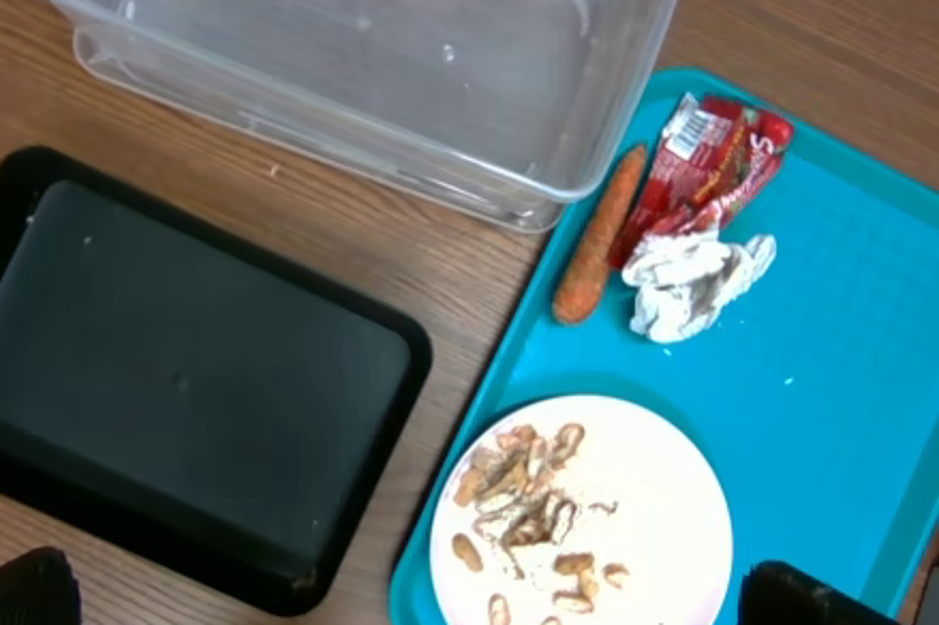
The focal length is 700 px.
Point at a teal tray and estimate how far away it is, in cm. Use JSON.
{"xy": [828, 392], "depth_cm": 45.3}
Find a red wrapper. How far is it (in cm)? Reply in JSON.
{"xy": [724, 140], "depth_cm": 43.7}
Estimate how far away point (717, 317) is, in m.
0.450
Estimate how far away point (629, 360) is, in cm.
44.4
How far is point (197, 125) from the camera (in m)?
0.432
